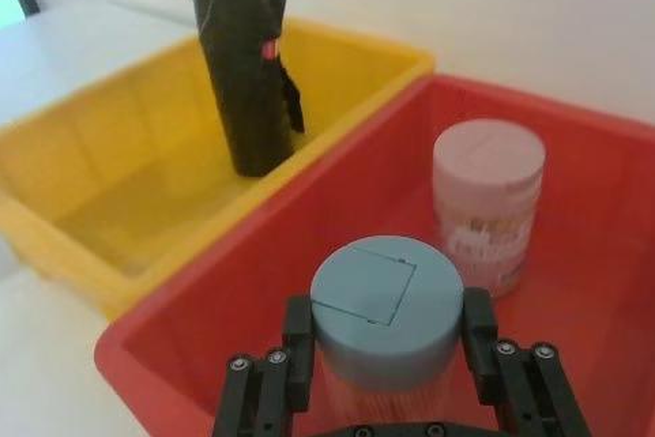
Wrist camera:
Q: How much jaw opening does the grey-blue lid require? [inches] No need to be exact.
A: 2
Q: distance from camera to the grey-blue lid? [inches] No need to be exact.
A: 7
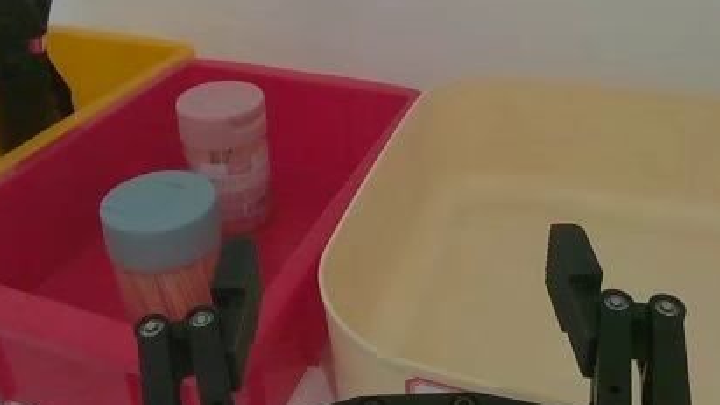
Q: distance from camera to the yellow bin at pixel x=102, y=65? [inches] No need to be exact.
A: 21
